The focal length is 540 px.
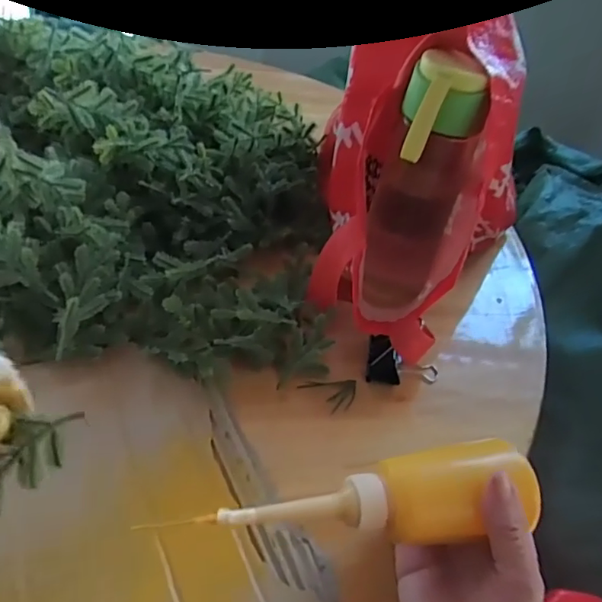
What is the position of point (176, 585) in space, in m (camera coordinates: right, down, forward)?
(-0.072, 0.165, 0.314)

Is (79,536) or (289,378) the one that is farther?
(289,378)

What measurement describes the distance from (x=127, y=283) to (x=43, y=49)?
387mm

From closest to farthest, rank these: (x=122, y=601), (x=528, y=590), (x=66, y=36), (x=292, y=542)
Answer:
(x=528, y=590)
(x=122, y=601)
(x=292, y=542)
(x=66, y=36)

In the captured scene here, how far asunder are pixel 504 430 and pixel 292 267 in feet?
0.801

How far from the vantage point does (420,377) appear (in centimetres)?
46.1

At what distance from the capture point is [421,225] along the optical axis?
48.6cm

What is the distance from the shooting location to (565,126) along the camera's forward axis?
1585 mm

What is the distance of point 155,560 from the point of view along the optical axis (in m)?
0.324

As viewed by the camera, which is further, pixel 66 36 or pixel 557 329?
pixel 557 329

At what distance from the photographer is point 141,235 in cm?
50.2

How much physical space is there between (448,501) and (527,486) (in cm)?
4.4

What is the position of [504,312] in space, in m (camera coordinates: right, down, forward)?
(0.202, 0.011, 0.538)

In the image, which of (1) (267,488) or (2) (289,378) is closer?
(1) (267,488)

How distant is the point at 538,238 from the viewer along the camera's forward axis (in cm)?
75.9

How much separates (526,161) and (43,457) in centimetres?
105.4

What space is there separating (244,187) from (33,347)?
0.254m

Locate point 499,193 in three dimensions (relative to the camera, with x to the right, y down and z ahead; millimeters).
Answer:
(190, -102, 518)

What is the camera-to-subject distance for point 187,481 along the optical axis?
1.204 feet

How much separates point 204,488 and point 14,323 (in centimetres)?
20.8

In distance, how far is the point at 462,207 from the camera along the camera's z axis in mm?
473

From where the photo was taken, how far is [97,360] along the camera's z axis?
0.423 metres

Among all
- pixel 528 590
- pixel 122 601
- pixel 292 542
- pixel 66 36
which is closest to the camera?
pixel 528 590
